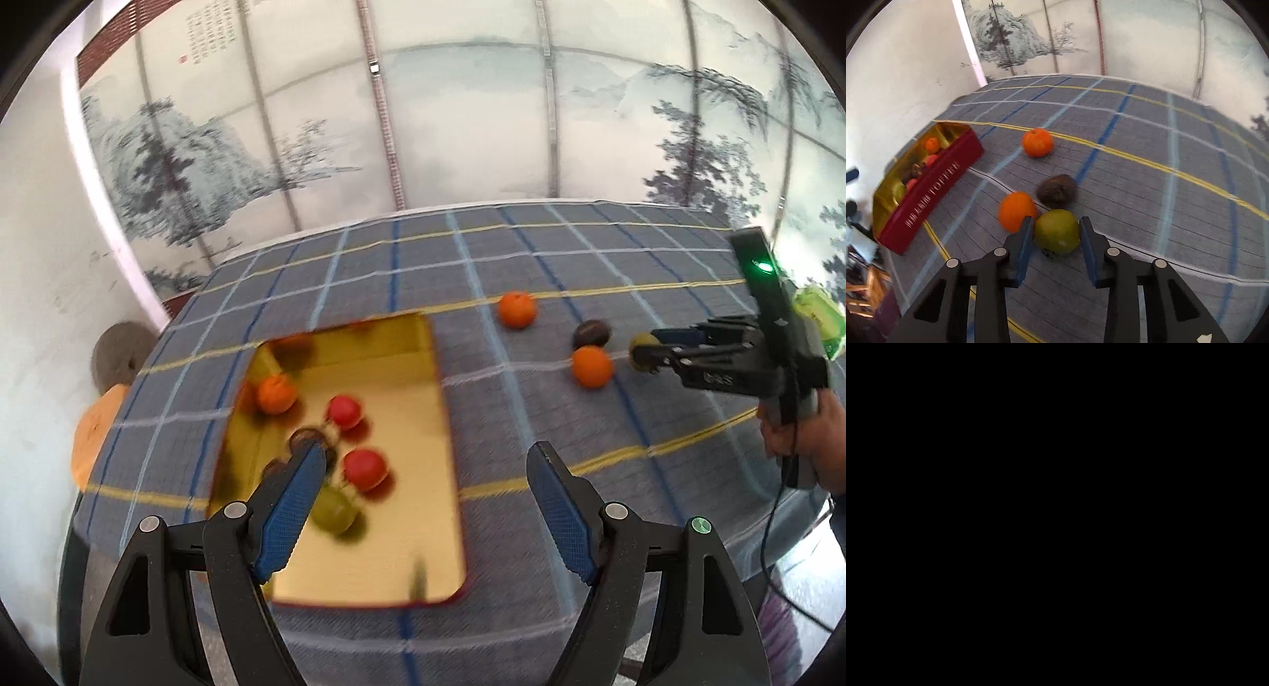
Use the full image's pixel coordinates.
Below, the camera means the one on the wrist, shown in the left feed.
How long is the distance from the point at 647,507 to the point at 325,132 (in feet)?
3.77

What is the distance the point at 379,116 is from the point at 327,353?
2.635ft

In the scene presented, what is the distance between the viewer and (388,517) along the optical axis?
210 mm

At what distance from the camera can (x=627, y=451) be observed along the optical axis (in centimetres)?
21.1

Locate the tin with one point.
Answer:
(449, 474)

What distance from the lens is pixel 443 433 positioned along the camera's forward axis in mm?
255

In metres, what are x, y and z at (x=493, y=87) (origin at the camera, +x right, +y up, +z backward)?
(0.194, 0.755, -0.658)

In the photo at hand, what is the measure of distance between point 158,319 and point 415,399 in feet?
6.09

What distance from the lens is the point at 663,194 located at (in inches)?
29.40

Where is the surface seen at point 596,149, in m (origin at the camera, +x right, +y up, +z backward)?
(0.524, 0.633, -0.738)

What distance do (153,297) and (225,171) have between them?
0.87m

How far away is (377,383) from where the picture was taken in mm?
302

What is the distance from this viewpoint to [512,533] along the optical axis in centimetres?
18.8

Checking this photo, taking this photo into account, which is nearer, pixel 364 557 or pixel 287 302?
pixel 364 557

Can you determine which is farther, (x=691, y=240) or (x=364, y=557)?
(x=691, y=240)

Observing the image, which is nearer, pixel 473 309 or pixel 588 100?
pixel 473 309

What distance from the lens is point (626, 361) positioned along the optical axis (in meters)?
0.28

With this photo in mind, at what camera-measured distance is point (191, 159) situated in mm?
864
